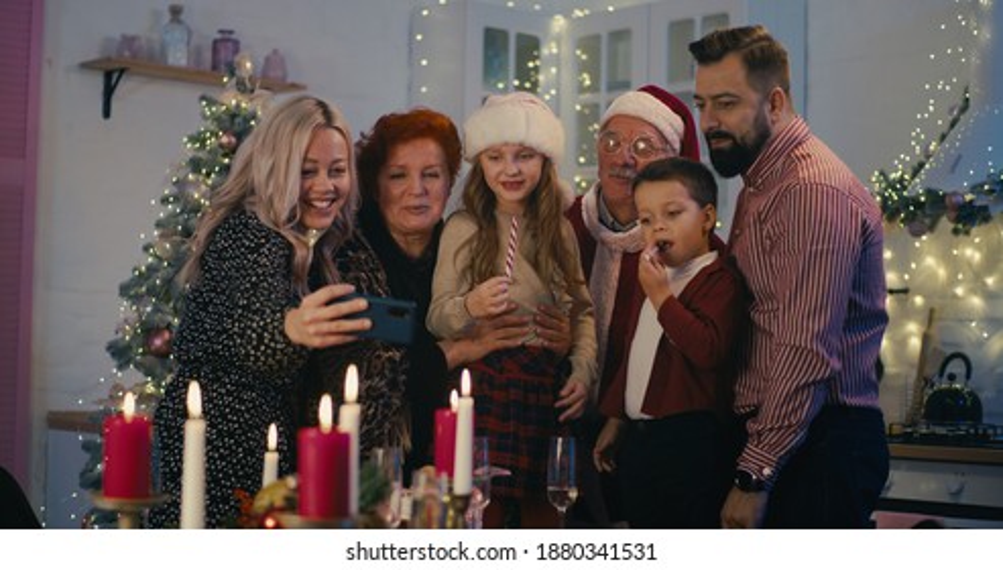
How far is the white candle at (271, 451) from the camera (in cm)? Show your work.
Edge pixels: (272, 423), (268, 486)
Actual size: about 8.8 cm
Apparent size = sqrt((272 - 268)^2 + (486 - 423)^2) = 63 px
Focal length: about 1600 px
Distance from the camera = focal length * actual size / apparent size = 1600 * 8.8 / 63 = 223.5 cm
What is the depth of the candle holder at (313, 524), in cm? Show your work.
Edge pixels: (277, 521), (354, 521)
Actual size: about 8.0 cm
Apparent size = 354 - 277 = 77 px
Distance from the camera = focal length * actual size / apparent size = 1600 * 8.0 / 77 = 166.2 cm
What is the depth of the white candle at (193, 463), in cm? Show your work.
Edge pixels: (193, 380), (193, 529)
Actual size: about 17.4 cm
Apparent size = 529 - 380 = 149 px
Distance from the camera = focal length * actual size / apparent size = 1600 * 17.4 / 149 = 186.8 cm
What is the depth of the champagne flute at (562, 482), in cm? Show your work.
Edge pixels: (562, 435), (562, 528)
Actual size: about 16.5 cm
Apparent size = 528 - 435 = 93 px
Distance from the camera = focal length * actual size / apparent size = 1600 * 16.5 / 93 = 283.9 cm
